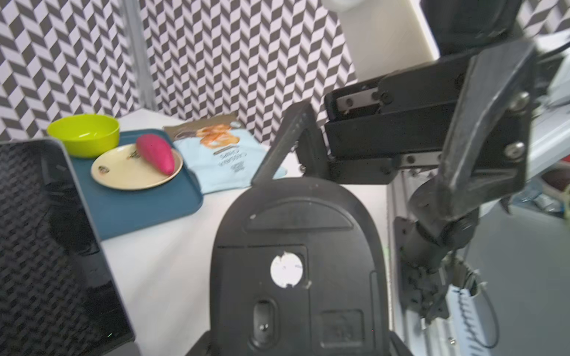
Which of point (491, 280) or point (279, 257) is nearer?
point (279, 257)

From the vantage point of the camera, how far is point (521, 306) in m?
0.38

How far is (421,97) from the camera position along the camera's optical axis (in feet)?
0.44

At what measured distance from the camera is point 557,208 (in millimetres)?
582

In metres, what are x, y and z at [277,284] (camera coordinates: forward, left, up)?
(0.083, 0.003, -0.034)

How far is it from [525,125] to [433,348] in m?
0.31

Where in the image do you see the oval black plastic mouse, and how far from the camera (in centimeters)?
(297,285), 8.3 centimeters

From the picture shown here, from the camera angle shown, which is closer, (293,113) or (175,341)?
(293,113)

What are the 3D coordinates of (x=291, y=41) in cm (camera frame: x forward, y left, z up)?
(60.3, -1.4, 30.1)

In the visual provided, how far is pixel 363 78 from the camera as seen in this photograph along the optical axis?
0.16 meters

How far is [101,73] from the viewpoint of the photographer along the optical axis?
0.61 m

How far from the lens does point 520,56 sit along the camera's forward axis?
99mm

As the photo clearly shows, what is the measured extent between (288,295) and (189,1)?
2.418 ft

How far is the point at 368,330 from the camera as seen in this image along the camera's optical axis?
0.270 feet

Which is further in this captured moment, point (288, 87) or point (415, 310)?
point (288, 87)

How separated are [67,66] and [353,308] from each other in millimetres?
725

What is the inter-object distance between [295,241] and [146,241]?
35.8 centimetres

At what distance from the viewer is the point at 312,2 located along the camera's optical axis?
55.4 cm
